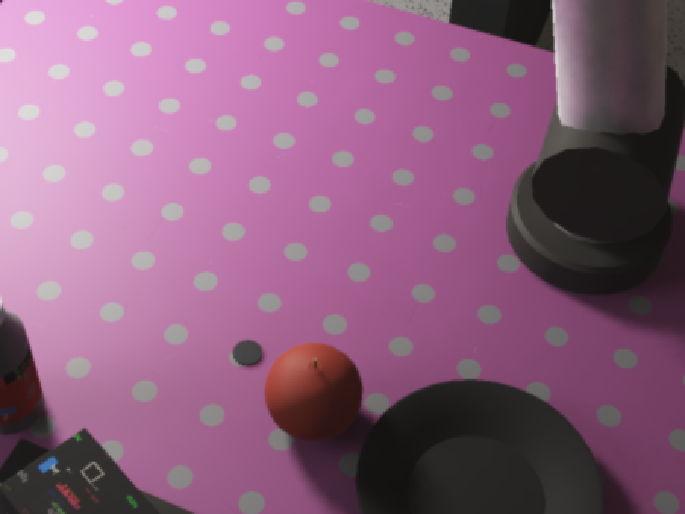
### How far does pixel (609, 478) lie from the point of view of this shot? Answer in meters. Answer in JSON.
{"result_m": 0.889}

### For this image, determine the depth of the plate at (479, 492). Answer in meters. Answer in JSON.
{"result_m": 0.874}

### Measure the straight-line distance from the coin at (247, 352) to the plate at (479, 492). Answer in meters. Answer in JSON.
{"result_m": 0.201}

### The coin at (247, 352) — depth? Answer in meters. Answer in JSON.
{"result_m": 0.939}

